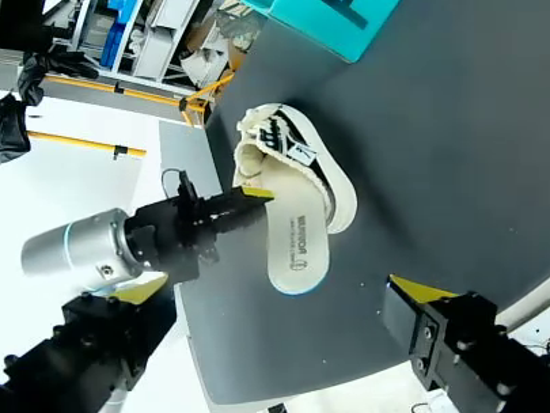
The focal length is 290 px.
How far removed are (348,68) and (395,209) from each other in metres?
0.215

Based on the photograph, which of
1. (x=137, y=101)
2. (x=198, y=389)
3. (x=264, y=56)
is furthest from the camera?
(x=137, y=101)

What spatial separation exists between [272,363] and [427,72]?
504 millimetres

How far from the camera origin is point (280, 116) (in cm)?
37.8

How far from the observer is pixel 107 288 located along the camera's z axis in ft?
1.068

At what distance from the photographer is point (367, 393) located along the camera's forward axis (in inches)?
43.82

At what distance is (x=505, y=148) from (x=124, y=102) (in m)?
2.515

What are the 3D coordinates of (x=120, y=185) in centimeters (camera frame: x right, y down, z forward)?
(-113.1, -13.4, 186.9)

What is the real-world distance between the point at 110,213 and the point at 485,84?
1.508ft

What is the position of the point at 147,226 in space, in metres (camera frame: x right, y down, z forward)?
(-0.150, 0.025, 0.313)

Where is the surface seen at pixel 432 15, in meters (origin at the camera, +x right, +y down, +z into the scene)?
(0.195, -0.231, 0.254)

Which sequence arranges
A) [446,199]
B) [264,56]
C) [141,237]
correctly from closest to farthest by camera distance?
[446,199]
[141,237]
[264,56]

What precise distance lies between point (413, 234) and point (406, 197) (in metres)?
0.041

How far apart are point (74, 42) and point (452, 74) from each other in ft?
8.285

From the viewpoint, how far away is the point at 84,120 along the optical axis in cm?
182.2

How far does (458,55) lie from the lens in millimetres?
235

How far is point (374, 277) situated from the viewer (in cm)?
31.7

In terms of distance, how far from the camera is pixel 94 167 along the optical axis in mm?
1804

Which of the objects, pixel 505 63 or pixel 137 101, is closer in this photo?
pixel 505 63

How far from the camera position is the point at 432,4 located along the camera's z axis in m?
0.251

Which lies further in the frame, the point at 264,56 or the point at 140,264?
the point at 264,56

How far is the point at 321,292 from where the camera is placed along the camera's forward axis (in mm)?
382

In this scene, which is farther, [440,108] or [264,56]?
[264,56]
